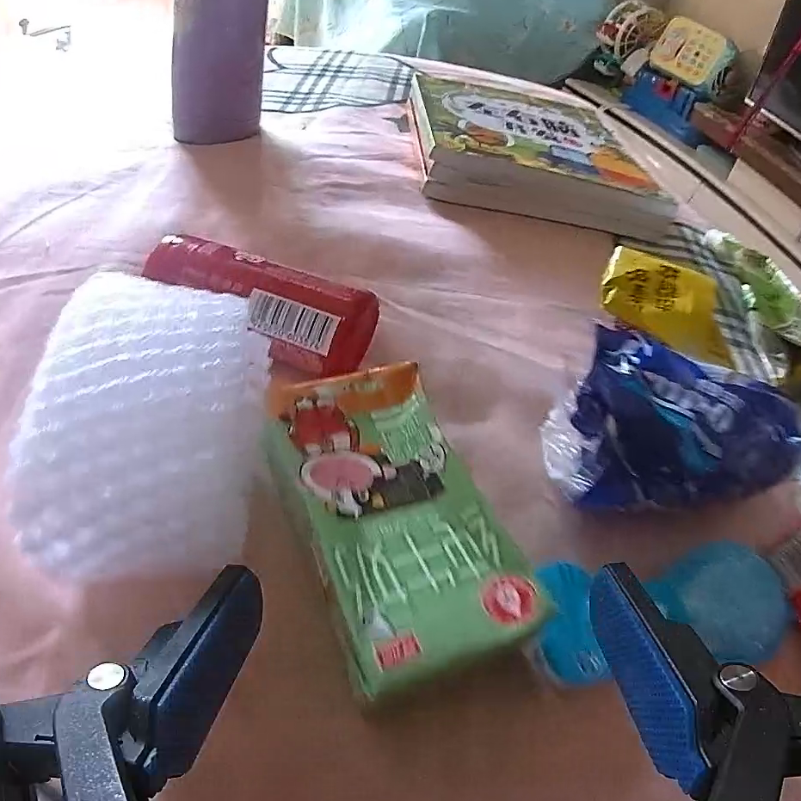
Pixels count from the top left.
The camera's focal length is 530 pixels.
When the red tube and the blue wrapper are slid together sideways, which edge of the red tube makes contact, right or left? right
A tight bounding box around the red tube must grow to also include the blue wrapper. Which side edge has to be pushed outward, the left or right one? right
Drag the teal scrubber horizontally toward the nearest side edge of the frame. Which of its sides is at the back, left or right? left
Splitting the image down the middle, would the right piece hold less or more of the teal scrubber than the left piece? more
